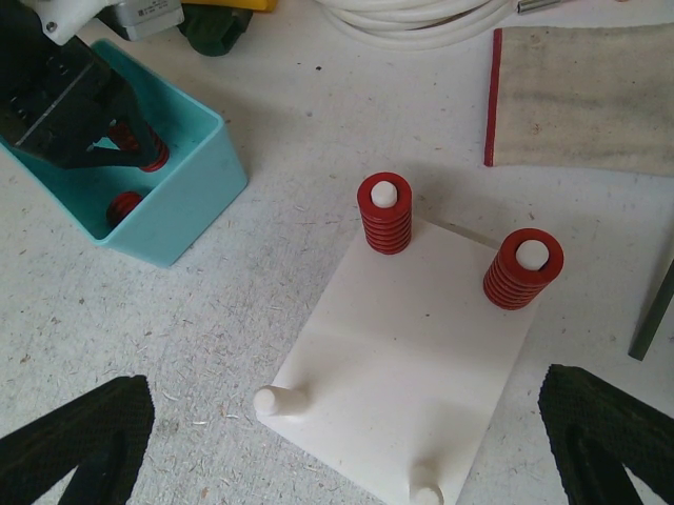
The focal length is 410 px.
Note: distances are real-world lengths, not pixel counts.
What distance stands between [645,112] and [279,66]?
278 millimetres

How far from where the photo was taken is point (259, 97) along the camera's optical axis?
350mm

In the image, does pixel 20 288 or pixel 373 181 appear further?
pixel 20 288

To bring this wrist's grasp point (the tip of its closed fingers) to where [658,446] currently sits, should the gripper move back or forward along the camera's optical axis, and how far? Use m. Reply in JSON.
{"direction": "back", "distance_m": 0.036}

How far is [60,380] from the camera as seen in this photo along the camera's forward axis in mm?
284

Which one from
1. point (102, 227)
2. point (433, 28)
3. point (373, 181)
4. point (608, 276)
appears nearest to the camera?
point (373, 181)

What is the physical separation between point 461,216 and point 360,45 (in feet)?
0.60

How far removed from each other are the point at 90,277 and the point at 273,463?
19.6cm

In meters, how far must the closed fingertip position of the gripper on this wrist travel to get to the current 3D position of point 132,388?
0.05

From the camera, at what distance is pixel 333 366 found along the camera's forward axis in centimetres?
24.5

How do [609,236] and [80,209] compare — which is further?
[80,209]

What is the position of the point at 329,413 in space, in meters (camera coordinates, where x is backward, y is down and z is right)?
(-0.236, 0.094, -0.003)

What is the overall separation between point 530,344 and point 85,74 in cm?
29.6

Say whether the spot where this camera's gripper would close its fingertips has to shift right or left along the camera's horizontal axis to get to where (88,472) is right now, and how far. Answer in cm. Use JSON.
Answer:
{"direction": "left", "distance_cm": 5.1}

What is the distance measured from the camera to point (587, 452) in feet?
0.26

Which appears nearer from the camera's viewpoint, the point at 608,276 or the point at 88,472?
the point at 88,472

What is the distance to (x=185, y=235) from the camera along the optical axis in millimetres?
292

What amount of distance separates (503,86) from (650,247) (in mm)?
146

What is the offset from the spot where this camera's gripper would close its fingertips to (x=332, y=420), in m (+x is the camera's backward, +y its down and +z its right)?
(-0.139, 0.065, -0.002)

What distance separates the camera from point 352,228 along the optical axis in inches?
11.52

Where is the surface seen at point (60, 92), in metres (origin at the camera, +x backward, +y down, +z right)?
(-0.214, -0.084, -0.145)

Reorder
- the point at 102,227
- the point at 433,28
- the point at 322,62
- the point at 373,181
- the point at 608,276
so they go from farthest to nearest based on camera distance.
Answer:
the point at 322,62 → the point at 433,28 → the point at 102,227 → the point at 608,276 → the point at 373,181

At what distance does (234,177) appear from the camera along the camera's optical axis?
0.968 ft

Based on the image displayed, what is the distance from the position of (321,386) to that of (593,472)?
17.8 cm

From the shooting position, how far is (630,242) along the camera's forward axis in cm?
25.8

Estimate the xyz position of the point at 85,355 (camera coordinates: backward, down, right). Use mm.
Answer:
(-288, 74, -177)

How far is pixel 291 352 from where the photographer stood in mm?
254
